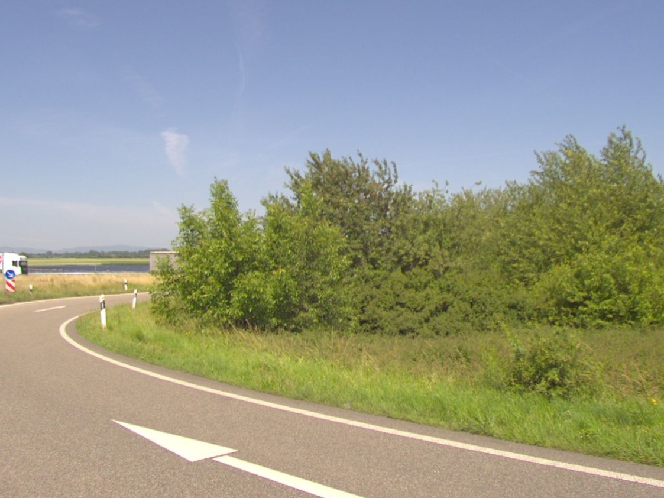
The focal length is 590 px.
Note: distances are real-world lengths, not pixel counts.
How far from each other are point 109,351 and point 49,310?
1968 centimetres

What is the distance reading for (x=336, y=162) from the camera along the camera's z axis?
29.0 metres

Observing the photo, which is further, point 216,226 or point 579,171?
point 579,171

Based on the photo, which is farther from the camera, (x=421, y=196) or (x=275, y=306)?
(x=421, y=196)

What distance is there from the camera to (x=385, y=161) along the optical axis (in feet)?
93.0

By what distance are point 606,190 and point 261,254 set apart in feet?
58.3

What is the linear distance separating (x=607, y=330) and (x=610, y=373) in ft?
42.7

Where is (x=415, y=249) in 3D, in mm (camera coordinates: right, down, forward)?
(3507, 57, 25244)

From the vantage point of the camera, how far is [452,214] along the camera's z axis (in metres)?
27.7

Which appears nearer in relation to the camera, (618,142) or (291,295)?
(291,295)

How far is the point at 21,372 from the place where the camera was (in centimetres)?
995

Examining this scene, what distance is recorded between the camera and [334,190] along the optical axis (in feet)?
92.5

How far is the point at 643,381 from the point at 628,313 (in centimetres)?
1338

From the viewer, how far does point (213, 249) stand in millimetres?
17226

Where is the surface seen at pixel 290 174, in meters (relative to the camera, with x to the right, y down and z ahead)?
(-2.03, -3.47, 28.47)

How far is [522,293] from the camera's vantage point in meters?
24.3

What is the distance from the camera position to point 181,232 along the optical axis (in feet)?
56.6

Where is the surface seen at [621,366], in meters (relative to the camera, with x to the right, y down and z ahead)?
(4.74, 1.87, 9.81)

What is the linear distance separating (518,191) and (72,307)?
2593cm

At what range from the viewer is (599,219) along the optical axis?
26149 mm

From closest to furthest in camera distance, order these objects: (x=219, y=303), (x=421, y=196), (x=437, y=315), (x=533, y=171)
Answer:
(x=219, y=303)
(x=437, y=315)
(x=421, y=196)
(x=533, y=171)

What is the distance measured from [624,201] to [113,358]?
954 inches

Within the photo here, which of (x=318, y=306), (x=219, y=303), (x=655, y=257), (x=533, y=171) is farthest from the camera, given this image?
(x=533, y=171)
